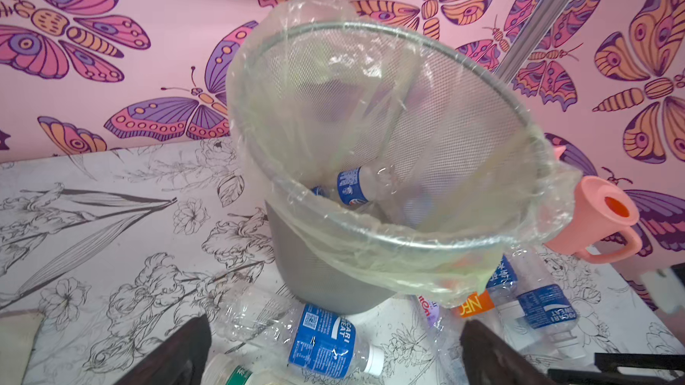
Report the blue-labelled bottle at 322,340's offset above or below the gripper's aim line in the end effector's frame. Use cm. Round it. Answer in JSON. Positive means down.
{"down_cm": 20}
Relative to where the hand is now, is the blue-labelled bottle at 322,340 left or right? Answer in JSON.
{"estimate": "left"}
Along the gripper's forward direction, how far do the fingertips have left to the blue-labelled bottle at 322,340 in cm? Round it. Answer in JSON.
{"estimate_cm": 13}
